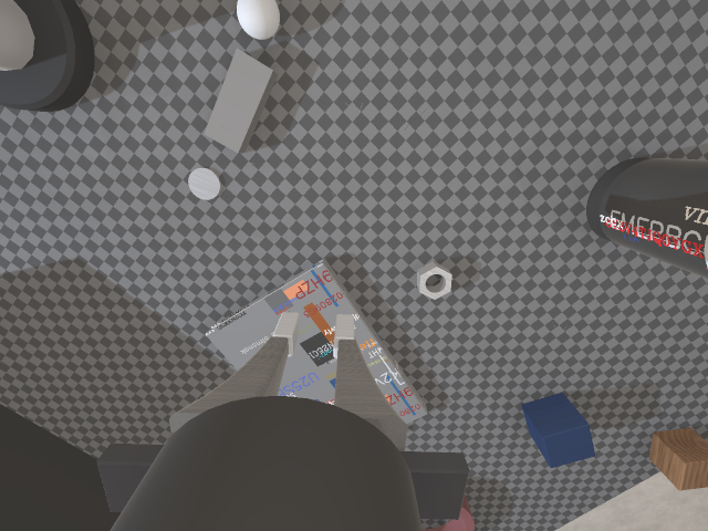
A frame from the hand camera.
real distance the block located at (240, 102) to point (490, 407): 35 centimetres
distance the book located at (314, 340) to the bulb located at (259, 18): 23 centimetres
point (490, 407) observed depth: 33 centimetres
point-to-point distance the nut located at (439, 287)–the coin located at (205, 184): 21 centimetres
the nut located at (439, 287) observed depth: 28 centimetres
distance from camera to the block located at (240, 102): 22 centimetres
